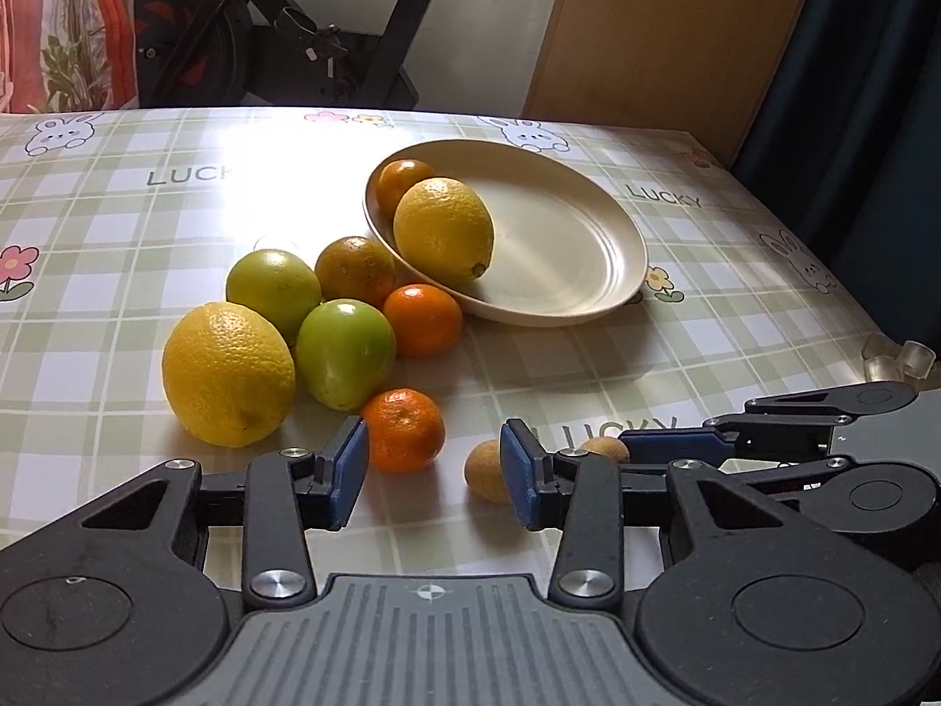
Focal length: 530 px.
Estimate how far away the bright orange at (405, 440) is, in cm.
21.3
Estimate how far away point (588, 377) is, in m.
0.275
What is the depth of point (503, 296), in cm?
30.3
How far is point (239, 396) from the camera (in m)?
0.181
